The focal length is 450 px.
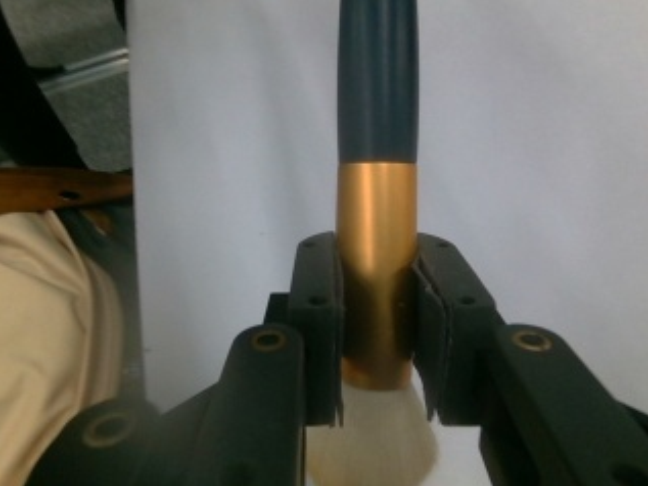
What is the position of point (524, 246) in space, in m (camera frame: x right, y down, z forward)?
(0.093, 0.001, 0.204)

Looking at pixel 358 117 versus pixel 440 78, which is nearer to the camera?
pixel 358 117

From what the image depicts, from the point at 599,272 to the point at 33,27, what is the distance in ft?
5.250

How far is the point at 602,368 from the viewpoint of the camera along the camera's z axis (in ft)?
0.586

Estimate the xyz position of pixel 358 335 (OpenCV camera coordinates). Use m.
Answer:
(0.007, 0.017, 0.083)

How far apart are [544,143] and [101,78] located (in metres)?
1.239

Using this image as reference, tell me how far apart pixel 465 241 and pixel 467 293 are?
143 mm

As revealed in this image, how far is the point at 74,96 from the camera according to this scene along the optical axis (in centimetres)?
116.1

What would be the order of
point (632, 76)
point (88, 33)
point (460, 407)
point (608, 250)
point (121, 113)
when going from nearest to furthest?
point (460, 407) → point (608, 250) → point (632, 76) → point (121, 113) → point (88, 33)

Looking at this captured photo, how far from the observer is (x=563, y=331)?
0.610 feet

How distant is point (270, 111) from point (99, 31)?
1.273 m

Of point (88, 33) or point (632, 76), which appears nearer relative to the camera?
point (632, 76)

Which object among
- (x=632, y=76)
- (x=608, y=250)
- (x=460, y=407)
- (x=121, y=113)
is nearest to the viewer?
(x=460, y=407)

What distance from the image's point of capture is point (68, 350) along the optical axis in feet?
0.815

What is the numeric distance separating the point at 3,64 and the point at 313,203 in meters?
0.315

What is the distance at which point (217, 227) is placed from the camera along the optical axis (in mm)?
229

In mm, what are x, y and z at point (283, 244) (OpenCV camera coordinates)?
(-20, 1, 220)

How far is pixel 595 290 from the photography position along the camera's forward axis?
19.2 cm

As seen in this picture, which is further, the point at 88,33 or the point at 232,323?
the point at 88,33

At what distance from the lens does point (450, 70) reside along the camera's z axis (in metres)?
0.251

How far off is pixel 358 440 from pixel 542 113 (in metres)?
0.214

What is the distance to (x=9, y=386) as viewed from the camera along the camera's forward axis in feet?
0.749

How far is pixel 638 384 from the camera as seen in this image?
0.175m
